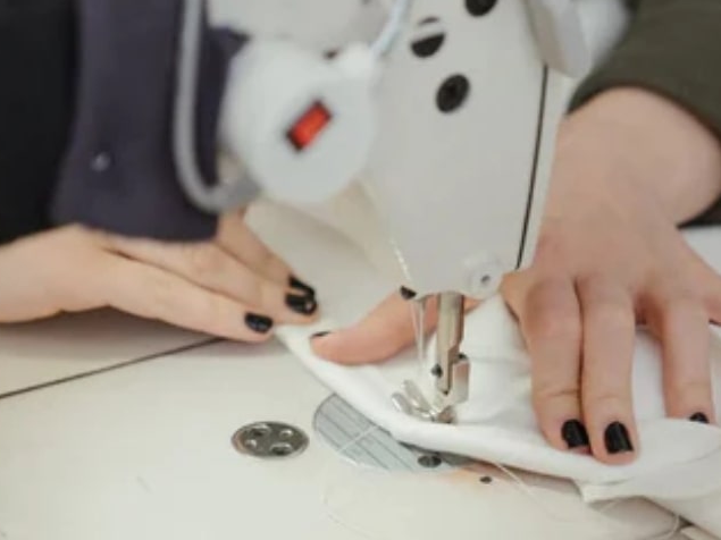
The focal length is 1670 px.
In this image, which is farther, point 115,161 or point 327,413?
point 327,413

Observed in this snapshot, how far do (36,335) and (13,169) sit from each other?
0.35 meters

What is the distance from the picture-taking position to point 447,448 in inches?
27.0

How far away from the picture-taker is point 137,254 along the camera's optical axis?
785mm

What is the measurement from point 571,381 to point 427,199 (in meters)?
0.17

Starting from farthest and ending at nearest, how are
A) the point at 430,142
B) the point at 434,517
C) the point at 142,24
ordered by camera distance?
the point at 434,517 > the point at 430,142 > the point at 142,24

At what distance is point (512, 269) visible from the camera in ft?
2.02

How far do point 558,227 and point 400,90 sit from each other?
28cm

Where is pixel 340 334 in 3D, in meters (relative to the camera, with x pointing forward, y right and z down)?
(0.76, -0.01, 0.03)

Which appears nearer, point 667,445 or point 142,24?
point 142,24

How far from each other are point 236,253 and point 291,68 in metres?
0.35

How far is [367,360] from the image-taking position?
75 centimetres

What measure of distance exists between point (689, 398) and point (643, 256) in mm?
101

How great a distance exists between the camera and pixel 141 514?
2.13 feet

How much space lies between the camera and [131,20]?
1.47 ft

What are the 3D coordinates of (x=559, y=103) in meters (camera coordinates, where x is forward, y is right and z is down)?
(0.58, 0.07, -0.06)

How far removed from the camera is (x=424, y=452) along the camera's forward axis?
2.29 feet

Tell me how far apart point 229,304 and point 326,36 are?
0.95ft

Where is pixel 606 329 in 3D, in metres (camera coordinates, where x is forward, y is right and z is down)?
(0.73, 0.11, 0.03)

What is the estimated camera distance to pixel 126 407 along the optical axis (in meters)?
0.73

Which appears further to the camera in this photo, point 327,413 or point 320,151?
point 327,413

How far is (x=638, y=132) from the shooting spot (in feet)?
2.83

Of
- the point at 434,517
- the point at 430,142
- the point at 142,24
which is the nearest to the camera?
the point at 142,24
